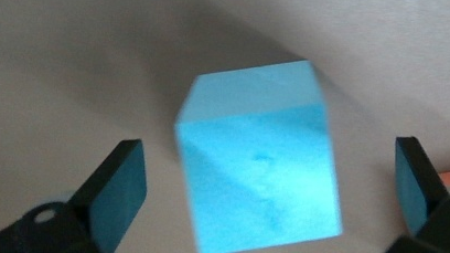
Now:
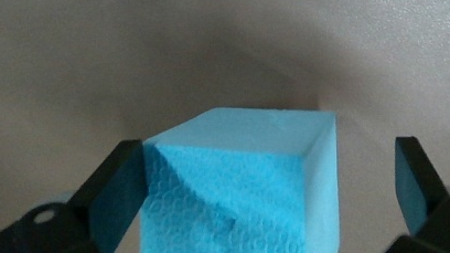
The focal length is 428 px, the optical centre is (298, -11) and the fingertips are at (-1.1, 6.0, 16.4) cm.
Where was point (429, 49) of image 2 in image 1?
[393, 24]
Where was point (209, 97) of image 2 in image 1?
[191, 65]
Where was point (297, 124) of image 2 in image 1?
[290, 76]
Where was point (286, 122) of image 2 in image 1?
[279, 76]
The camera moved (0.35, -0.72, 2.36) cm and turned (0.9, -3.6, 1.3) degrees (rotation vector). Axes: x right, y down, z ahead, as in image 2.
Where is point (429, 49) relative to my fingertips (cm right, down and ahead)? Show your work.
Same point in image 1: (393, 24)
Lens distortion: small
Corrected for the turn = (393, 24) rotated by (-0.9, 3.6, -1.3) degrees = (423, 29)
Disparity in y = 29 - 49 = -20 px
Pixels from centre = 29 - (-11) = 40 px
Depth = (focal length × move down - pixels from centre × move ahead) / disparity = (428 × (-0.72) - 40 × 2.36) / (-20) = (-308.16 - 94.4) / (-20) = -402.56 / (-20) = 20.1 cm
Right of the camera = (x - centre x) × depth / focal length = (429 - 298) × 20.1 / 428 = 6.2 cm
Down from the camera = (y - centre y) × depth / focal length = (49 - (-11)) × 20.1 / 428 = 2.8 cm
Offset = (right, down, depth) - fingertips = (6.2, 2.8, 20.1) - (-1.1, 6.0, 16.4) = (7.3, -3.2, 3.7) cm
Would the fingertips close on that exact spot? no
